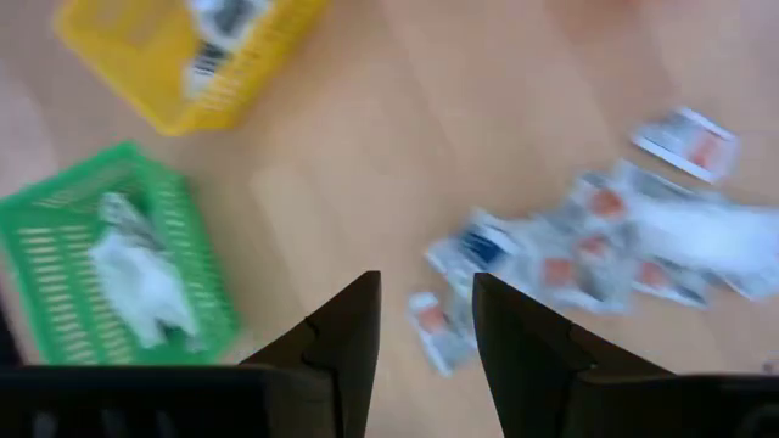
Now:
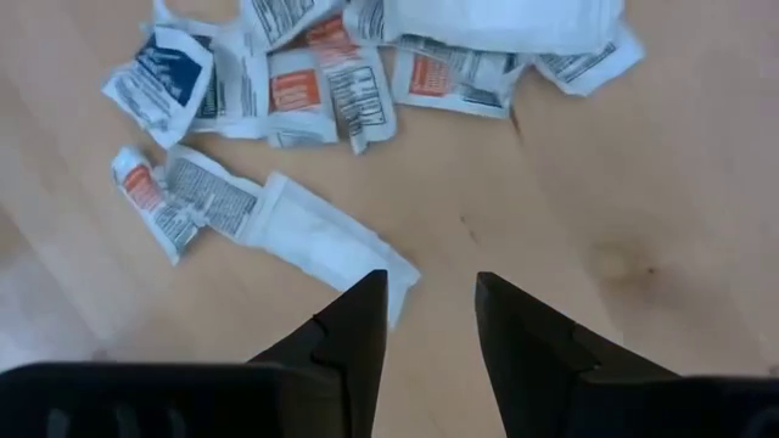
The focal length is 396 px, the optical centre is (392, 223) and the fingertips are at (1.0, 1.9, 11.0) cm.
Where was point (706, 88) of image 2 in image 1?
out of view
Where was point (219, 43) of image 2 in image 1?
[515, 236]
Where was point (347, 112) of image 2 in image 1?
[593, 289]
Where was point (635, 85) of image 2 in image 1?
out of view
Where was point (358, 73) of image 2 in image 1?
[599, 264]
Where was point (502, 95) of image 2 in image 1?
[702, 295]
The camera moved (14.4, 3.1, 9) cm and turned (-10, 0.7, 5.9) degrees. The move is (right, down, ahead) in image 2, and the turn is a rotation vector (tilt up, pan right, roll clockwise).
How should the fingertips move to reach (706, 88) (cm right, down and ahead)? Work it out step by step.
Match in image 1: out of view, so can't triangulate
Depth by eye ≈ 14.5 cm
Right of the camera ≈ 11.7 cm
Down from the camera ≈ -5.0 cm
From the fingertips = (right, down, depth) − fingertips = (11.7, -5.0, 14.5) − (1.0, 1.9, 11.0) = (10.7, -6.9, 3.5) cm
If I closed now, would that point be between the fingertips? no
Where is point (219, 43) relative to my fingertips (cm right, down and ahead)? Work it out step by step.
Match in image 1: (515, 236)
Lens distortion: small
Without the rotation = (515, 236) rotated by (10, -0.7, -5.9) degrees = (508, 154)
Parallax in x = 508 − 219 = 289 px
Pixels from centre = 508 − 392 = 116 px
Depth = (focal length × move right − pixels from centre × move ahead) / parallax = (396 × 14.4 − 116 × 9) / 289 = (5702.4 − 1044) / 289 = 4658.4 / 289 = 16.1 cm
Right of the camera = (x − centre x) × depth / focal length = (219 − 392) × 16.1 / 396 = -7.0 cm
Down from the camera = (y − centre y) × depth / focal length = (43 − 223) × 16.1 / 396 = -7.3 cm
From the fingertips = (right, down, depth) − fingertips = (-7.0, -7.3, 16.1) − (1.0, 1.9, 11.0) = (-8.0, -9.2, 5.1) cm
If I closed now, would that point be between the fingertips? no
